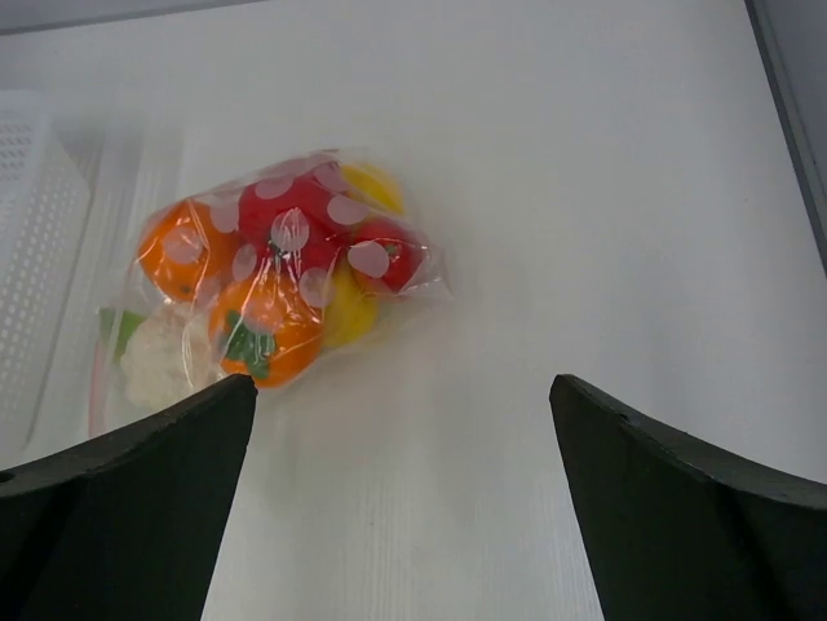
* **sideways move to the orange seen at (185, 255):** Left by 154 millimetres
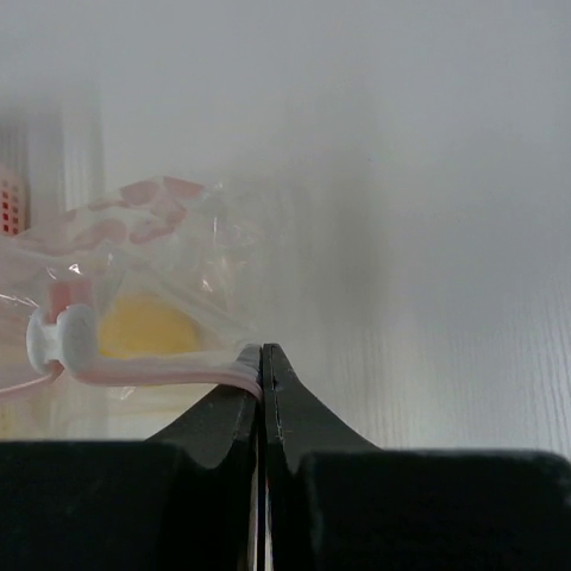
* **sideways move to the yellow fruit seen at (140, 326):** Left by 98 millimetres
